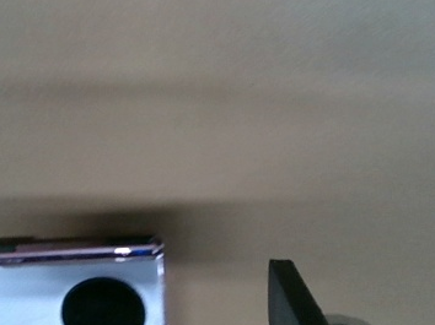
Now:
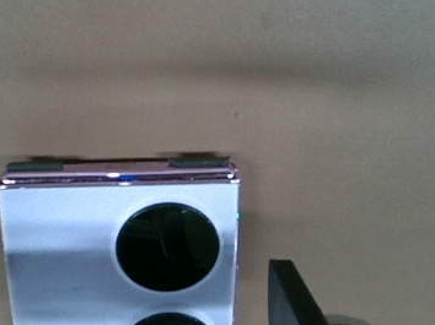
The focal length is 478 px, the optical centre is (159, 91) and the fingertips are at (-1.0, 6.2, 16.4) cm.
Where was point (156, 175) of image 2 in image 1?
[92, 254]
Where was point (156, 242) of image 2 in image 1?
[95, 308]
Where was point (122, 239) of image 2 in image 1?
[66, 306]
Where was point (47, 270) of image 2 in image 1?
out of view
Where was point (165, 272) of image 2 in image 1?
out of view
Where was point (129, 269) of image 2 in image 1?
out of view
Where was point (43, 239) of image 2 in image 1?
[2, 308]
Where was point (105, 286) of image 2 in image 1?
out of view
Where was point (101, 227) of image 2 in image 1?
[48, 298]
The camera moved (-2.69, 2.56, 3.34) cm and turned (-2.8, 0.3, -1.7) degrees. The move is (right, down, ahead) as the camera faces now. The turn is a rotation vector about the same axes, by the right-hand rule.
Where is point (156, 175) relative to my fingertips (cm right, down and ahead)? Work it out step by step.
In image 1: (92, 254)
Lens distortion: small
Without the rotation = (92, 254) rotated by (2.8, -0.3, 1.7) degrees = (86, 226)
Parallax in x = 86 − 156 = -70 px
Pixels from centre = 86 − 159 = -73 px
Depth = (focal length × move right − pixels from centre × move ahead) / parallax = (478 × (-2.69) − (-73) × 3.34) / (-70) = (-1285.82 − (-243.82)) / (-70) = -1042 / (-70) = 14.9 cm
Right of the camera = (x − centre x) × depth / focal length = (156 − 159) × 14.9 / 478 = -0.1 cm
Down from the camera = (y − centre y) × depth / focal length = (175 − 91) × 14.9 / 478 = 2.6 cm
From the fingertips = (right, down, depth) − fingertips = (-0.1, 2.6, 14.9) − (-1.0, 6.2, 16.4) = (0.9, -3.6, -1.5) cm
Would the fingertips close on that exact spot? no
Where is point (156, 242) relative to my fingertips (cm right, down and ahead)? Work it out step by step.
In image 1: (95, 308)
Lens distortion: small
Without the rotation = (95, 308) rotated by (2.8, -0.3, 1.7) degrees = (88, 279)
Parallax in x = 88 − 156 = -68 px
Pixels from centre = 88 − 159 = -71 px
Depth = (focal length × move right − pixels from centre × move ahead) / parallax = (478 × (-2.69) − (-71) × 3.34) / (-68) = (-1285.82 − (-237.14)) / (-68) = -1048.68 / (-68) = 15.4 cm
Right of the camera = (x − centre x) × depth / focal length = (156 − 159) × 15.4 / 478 = -0.1 cm
Down from the camera = (y − centre y) × depth / focal length = (242 − 91) × 15.4 / 478 = 4.9 cm
From the fingertips = (right, down, depth) − fingertips = (-0.1, 4.9, 15.4) − (-1.0, 6.2, 16.4) = (0.9, -1.3, -1.0) cm
Would the fingertips close on that exact spot? maybe
